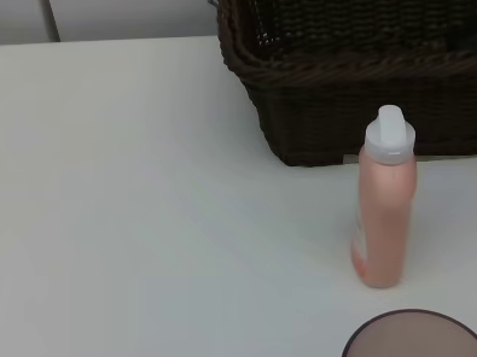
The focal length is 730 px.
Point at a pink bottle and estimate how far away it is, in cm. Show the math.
Pixel: (387, 161)
Opposite edges: (359, 194), (412, 199)
Size in pixels = sqrt((412 - 359)^2 + (199 - 194)^2) = 53 px
True size ≈ 3.1 cm
Distance = focal length * true size / size in pixels = 730 * 3.1 / 53 = 42.7 cm
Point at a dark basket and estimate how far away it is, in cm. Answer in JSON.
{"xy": [325, 45], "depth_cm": 62.4}
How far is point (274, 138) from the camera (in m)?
0.522
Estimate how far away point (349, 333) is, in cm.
44.9
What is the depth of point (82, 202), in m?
0.519
